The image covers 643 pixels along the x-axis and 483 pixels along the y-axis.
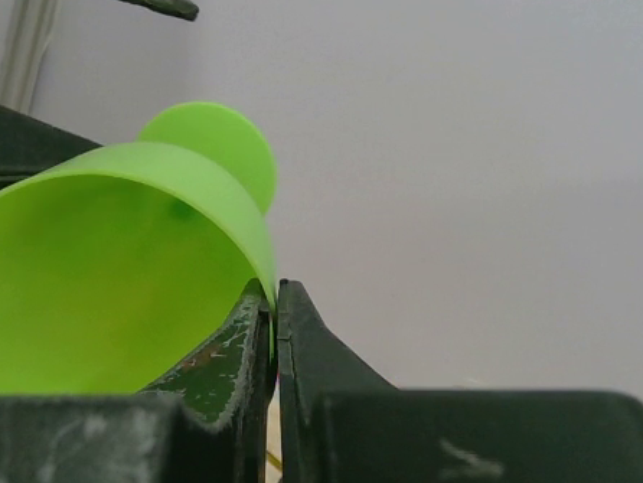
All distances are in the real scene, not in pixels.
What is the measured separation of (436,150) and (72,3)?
0.480 m

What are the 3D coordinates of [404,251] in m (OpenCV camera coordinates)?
(0.092, 0.011, 0.638)

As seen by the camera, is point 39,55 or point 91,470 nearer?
point 91,470

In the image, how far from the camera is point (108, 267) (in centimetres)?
18.0

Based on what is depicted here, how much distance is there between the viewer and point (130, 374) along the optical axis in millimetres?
174

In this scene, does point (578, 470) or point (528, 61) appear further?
point (528, 61)

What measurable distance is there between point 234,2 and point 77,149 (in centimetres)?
46.7

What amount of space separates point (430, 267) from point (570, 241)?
14.3 centimetres

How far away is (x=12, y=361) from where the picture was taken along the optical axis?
0.147m

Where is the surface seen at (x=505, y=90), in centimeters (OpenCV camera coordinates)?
(17.9, -14.8, 55.4)

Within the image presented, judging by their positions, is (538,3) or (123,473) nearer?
(123,473)

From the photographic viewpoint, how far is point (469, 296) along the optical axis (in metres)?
0.629

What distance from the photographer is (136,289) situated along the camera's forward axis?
0.187m

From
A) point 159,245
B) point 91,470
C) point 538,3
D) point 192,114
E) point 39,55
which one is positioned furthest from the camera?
point 39,55

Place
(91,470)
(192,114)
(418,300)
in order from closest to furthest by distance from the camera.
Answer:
(91,470), (192,114), (418,300)

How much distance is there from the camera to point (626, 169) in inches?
21.38

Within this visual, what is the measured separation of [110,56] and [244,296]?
64.5cm

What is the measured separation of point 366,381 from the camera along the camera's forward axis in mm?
86

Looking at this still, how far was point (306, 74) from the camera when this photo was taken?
2.003ft

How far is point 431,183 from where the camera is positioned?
1.985ft

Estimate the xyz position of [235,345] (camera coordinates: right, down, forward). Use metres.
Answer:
(-0.015, 0.018, 0.100)

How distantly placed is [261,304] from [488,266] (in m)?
0.522

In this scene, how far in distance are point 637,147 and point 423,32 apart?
23.0cm
